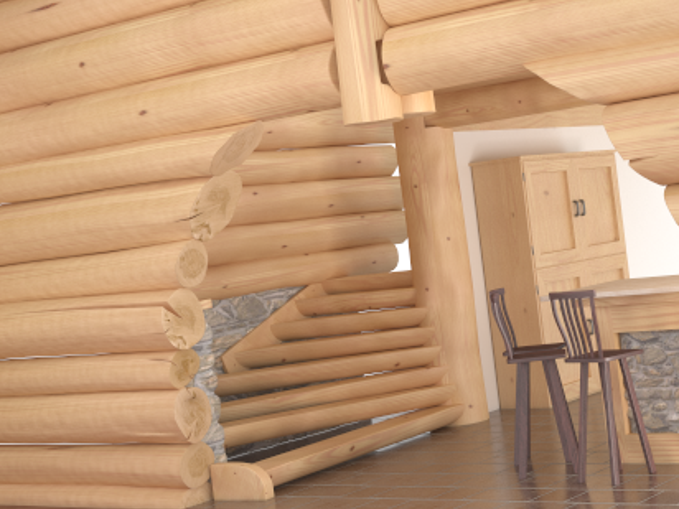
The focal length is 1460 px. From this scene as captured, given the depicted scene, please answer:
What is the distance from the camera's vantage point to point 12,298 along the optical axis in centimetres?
1229

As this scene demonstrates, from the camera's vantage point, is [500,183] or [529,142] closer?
[500,183]

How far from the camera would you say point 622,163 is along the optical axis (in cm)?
1639

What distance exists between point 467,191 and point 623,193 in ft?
10.0

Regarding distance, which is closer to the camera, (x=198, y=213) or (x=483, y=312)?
(x=198, y=213)

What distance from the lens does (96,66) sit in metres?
11.2

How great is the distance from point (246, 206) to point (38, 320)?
2.44 metres

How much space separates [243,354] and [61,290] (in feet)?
6.78

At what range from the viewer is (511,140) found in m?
14.7

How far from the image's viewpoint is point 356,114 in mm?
9472

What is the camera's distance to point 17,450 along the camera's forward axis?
40.5 ft

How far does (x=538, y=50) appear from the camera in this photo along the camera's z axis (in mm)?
8692

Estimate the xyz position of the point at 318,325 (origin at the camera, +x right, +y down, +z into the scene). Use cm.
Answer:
(-19, 66, 1362)

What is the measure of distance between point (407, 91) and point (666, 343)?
103 inches

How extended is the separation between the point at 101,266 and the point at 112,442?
1.38 metres

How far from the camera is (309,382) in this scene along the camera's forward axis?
13181mm

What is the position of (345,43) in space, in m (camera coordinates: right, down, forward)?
(0.04, -1.37, 9.49)

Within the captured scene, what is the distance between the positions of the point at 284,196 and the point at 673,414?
4.91 meters

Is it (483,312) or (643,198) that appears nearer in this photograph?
(483,312)

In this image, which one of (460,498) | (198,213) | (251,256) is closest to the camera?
(460,498)

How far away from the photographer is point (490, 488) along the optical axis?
10183mm

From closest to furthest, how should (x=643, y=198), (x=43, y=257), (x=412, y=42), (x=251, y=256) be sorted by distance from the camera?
(x=412, y=42)
(x=43, y=257)
(x=251, y=256)
(x=643, y=198)

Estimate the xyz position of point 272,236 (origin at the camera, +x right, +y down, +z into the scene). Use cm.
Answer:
(-61, -17, 1366)
